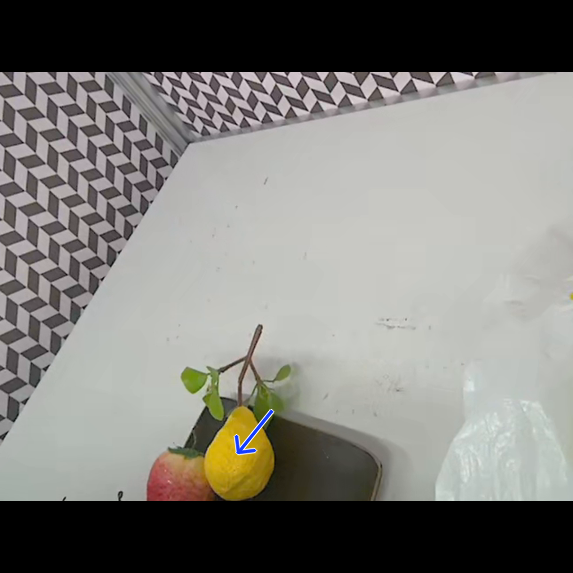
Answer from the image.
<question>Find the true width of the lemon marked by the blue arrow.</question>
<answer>0.047 m</answer>
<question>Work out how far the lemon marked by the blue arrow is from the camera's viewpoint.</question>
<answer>0.422 m</answer>
